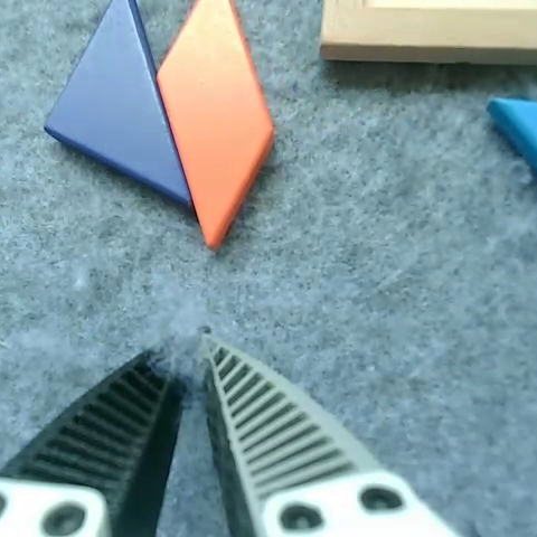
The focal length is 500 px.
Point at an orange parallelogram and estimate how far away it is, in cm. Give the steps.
Location: (215, 101)
Edge pixels: (174, 134), (266, 107)
Size in pixels = √((266 − 174)² + (134 − 107)²) = 96 px
Actual size ≈ 2.5 cm
Distance from the camera = focal length × actual size / size in pixels = 500 × 2.5 / 96 = 13.0 cm
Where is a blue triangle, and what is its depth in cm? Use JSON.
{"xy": [107, 114], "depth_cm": 13.7}
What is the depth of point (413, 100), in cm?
13.4
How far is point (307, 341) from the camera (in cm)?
13.4
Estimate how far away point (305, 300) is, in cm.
13.5
